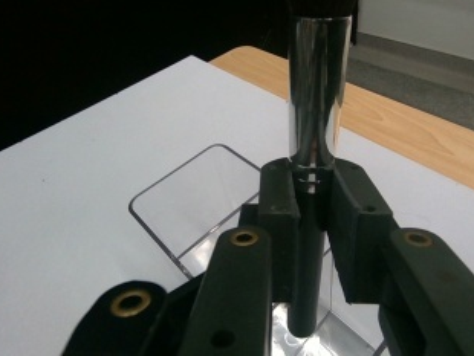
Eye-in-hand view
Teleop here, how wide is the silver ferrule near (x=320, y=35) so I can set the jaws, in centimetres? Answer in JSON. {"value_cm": 1.3}
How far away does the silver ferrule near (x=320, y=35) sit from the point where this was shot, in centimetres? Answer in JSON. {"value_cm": 7.5}
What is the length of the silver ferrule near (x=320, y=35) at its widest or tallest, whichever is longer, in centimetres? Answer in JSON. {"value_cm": 4.5}
